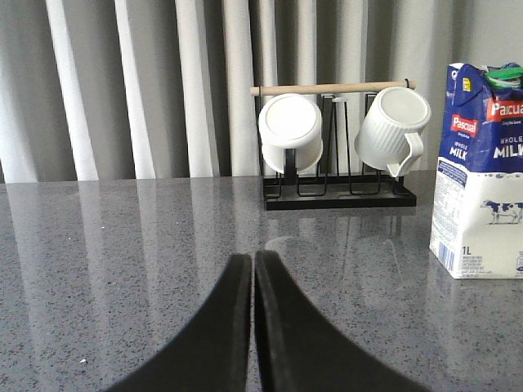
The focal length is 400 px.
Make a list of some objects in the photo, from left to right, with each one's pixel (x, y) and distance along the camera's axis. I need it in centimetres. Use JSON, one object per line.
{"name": "white curtain", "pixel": [90, 89], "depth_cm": 74.8}
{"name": "white mug", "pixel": [286, 121], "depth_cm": 53.7}
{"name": "black dish rack", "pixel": [328, 188], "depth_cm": 66.2}
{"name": "white mug", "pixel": [388, 138], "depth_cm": 53.8}
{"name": "blue white milk carton", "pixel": [477, 225], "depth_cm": 37.0}

